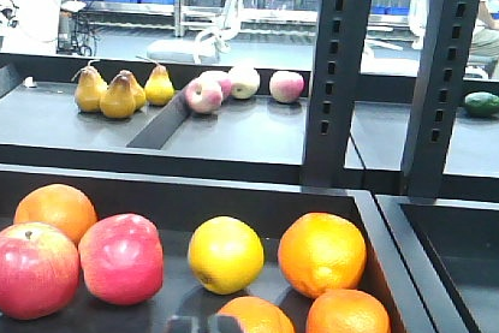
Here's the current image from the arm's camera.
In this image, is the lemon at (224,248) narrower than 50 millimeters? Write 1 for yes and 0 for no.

0

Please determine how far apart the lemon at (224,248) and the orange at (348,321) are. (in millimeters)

159

